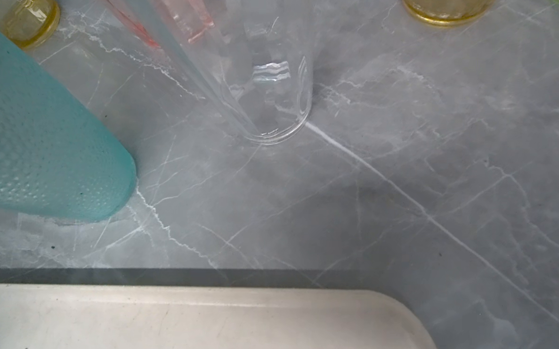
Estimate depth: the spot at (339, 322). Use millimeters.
171 mm
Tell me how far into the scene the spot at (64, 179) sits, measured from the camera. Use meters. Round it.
0.17 m
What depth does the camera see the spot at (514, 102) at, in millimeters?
199 mm
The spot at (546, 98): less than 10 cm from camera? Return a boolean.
False
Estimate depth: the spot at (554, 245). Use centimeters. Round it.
17 cm
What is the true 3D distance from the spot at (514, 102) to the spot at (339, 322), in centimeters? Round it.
16 cm
